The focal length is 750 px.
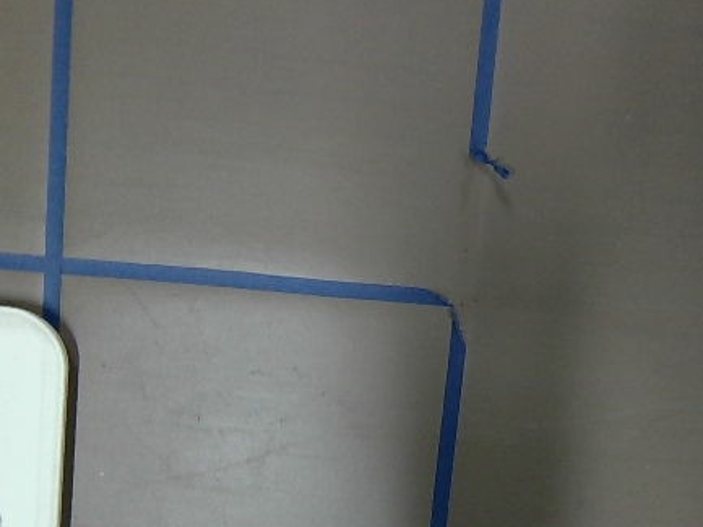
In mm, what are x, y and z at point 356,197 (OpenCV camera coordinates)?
(3, -39, 445)

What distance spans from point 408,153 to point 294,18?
0.323 feet

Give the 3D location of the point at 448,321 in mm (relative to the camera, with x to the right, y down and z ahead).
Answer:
(58, 35, 446)

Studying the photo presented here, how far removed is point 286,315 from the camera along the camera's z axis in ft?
1.48

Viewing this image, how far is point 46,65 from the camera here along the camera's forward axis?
450 mm

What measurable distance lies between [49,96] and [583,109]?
0.30 m

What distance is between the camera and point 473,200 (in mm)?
441

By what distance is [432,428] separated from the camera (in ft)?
1.48

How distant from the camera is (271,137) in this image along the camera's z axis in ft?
1.46

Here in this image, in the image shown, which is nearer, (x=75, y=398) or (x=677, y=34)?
(x=677, y=34)

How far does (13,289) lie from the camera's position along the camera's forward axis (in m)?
0.46

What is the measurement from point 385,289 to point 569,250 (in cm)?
11.1

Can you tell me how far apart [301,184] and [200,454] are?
6.84 inches

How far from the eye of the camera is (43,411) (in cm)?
46.0

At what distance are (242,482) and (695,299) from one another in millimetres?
296

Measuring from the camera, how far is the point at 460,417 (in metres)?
0.45

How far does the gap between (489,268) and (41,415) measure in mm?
280

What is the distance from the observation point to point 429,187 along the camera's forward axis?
1.450ft

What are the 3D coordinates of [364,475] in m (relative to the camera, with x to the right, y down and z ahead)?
(0.008, 0.130, 0.453)
